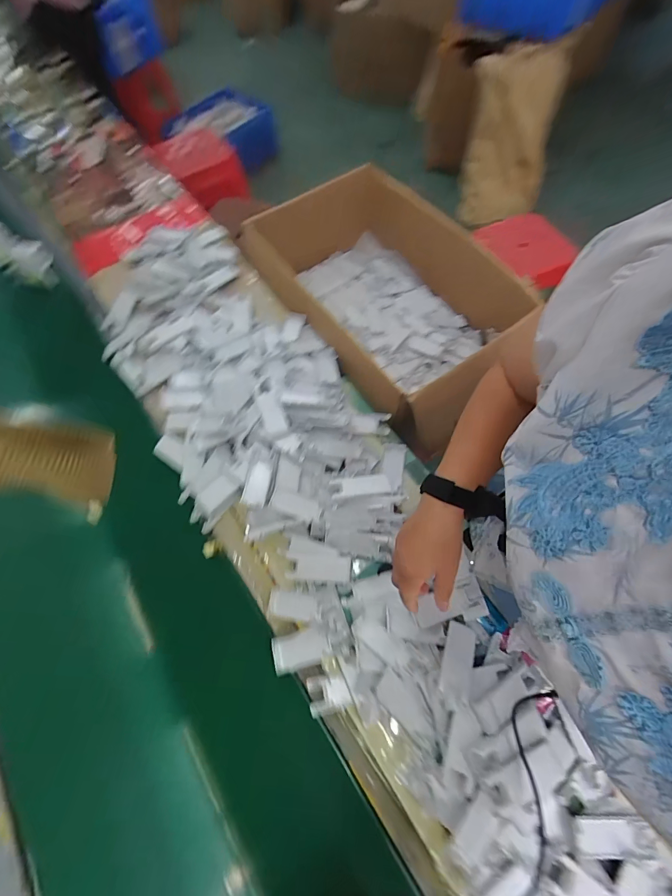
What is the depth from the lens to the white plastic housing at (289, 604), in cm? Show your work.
Edges: (268, 606), (317, 606)
Physical size parallel to the image plane ≈ 7.4 cm
Size in the image = 317 − 268 = 49 px
Focal length ≈ 380 px
Distance from the camera = focal length × physical size ÷ size in the image = 380 × 7.4 ÷ 49 = 57.4 cm
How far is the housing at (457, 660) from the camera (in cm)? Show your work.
Edges: (463, 624), (450, 708)
Physical size parallel to the image plane ≈ 11.7 cm
Size in the image = √((463 − 450)² + (708 − 624)²) = 85 px
Distance from the camera = focal length × physical size ÷ size in the image = 380 × 11.7 ÷ 85 = 52.3 cm
